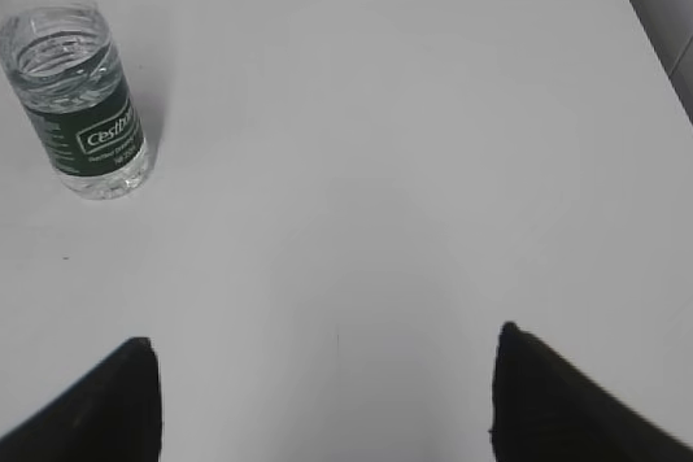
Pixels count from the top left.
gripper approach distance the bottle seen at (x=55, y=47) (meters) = 0.24
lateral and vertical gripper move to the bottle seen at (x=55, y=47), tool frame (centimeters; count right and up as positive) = (-13, 3)
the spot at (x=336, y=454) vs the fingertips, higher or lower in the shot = lower
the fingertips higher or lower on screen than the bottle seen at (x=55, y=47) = lower
